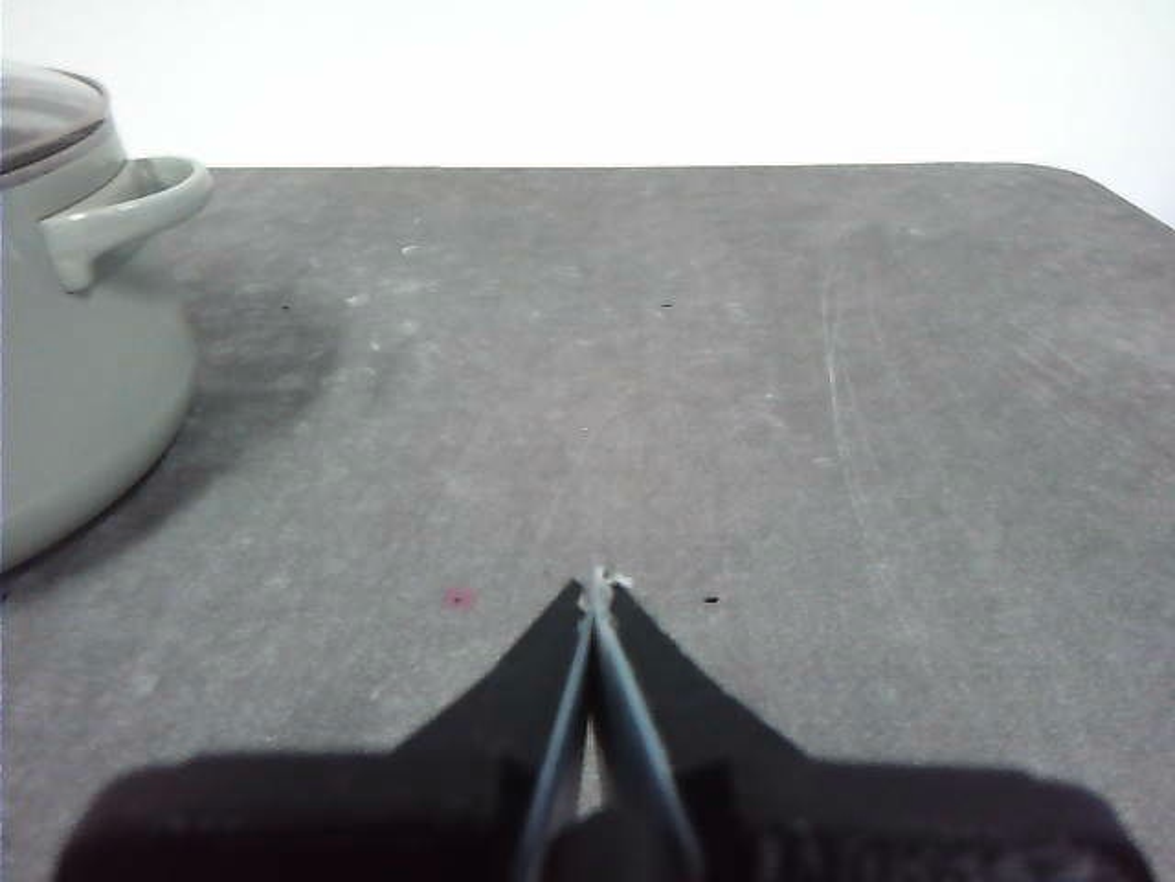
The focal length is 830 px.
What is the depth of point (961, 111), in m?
0.684
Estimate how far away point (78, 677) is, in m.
0.265
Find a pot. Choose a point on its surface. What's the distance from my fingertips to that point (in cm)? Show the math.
Where the fingertips would meet: pixel (608, 637), depth ≈ 12.3 cm
Pot: pixel (100, 350), depth ≈ 28.7 cm
Forward = object depth - fingertip depth = 28.7 - 12.3 = 16.4 cm
Right of the fingertips ≈ -17.4 cm
Down from the fingertips ≈ -6.0 cm
Distance = √(forward² + right² + down²) = √(16.4² + (-17.4)² + (-6.0)²) = 24.7 cm
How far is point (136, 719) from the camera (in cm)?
25.3
